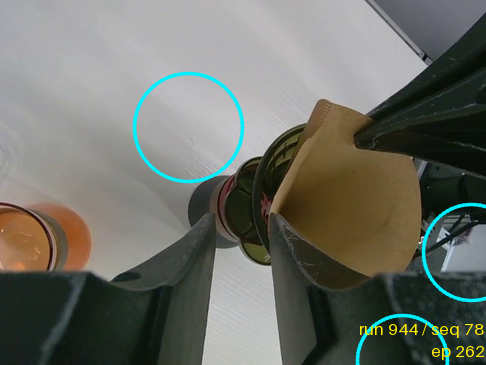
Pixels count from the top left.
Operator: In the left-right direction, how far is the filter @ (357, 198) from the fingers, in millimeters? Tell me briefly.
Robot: Looks like 77 mm to the right.
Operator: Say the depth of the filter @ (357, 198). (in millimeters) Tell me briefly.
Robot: Around 200 mm.
